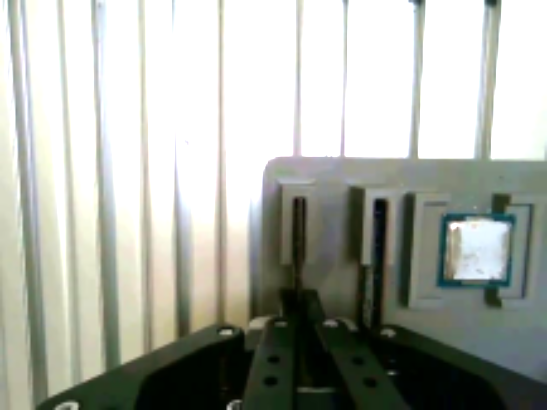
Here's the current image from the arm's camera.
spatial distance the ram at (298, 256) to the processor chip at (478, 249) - 9 cm
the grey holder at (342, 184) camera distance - 17 cm
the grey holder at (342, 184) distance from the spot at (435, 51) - 8 cm
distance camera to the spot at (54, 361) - 18 cm
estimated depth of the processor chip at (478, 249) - 16 cm
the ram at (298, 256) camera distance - 16 cm
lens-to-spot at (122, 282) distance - 18 cm
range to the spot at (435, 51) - 17 cm
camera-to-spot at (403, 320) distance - 18 cm
